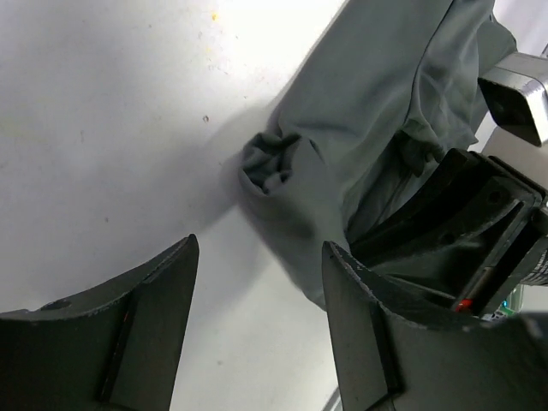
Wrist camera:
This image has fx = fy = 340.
So is the grey shirt near x=369, y=128 left of the fingers, or right of them? right
Depth reading at the grey shirt near x=369, y=128? Answer in millimeters. 219
